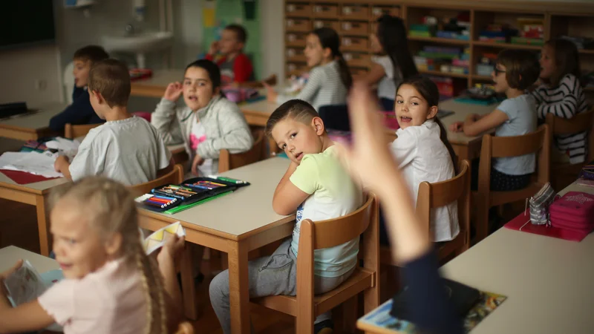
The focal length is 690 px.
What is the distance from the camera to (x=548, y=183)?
2387mm

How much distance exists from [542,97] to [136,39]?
13.4 feet

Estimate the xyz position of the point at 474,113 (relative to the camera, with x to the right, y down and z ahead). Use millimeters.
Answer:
(1000, -299, 3898)

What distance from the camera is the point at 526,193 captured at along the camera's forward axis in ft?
11.4

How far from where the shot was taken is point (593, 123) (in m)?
4.04

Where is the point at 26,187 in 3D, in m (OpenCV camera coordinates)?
(-1.06, 0.08, 2.72)

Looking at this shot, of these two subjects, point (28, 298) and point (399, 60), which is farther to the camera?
point (399, 60)

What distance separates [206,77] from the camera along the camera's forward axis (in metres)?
3.52

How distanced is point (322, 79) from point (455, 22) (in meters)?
2.32

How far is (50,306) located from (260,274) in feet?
3.10

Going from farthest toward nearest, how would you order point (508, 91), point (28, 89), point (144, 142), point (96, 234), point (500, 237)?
point (28, 89) → point (508, 91) → point (144, 142) → point (500, 237) → point (96, 234)

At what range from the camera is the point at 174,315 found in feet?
5.44

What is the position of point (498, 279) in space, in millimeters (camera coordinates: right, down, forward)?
(521, 291, 1791)

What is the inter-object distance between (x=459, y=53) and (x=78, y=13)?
3556 millimetres

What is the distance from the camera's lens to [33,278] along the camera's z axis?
1.83 m

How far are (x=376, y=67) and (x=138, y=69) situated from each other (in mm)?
1927

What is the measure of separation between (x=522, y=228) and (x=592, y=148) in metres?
2.10

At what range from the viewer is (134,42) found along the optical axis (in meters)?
6.78

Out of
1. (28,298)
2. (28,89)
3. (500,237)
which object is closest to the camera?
(28,298)

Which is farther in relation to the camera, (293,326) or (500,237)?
(293,326)

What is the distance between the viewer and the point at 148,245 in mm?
1893

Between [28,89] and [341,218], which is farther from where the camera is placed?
[28,89]

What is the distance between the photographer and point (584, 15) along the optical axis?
5.49 metres
